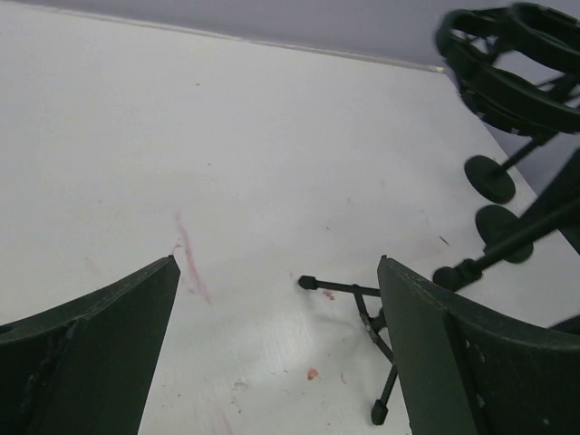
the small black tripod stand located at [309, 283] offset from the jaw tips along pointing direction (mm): 117
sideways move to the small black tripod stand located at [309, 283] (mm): right 25
